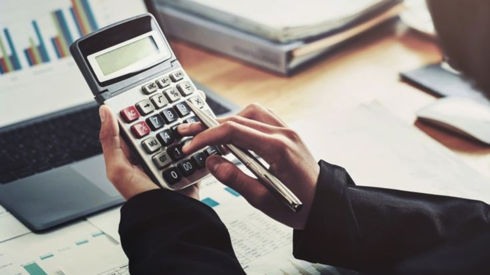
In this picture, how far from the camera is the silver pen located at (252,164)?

~87.7 cm

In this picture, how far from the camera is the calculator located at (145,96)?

~94.6 cm

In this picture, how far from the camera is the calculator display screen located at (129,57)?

~96.0 cm

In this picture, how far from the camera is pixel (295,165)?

~88.8 cm

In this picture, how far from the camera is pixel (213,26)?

~132.5 cm

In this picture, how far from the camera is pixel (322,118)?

~115.1 cm

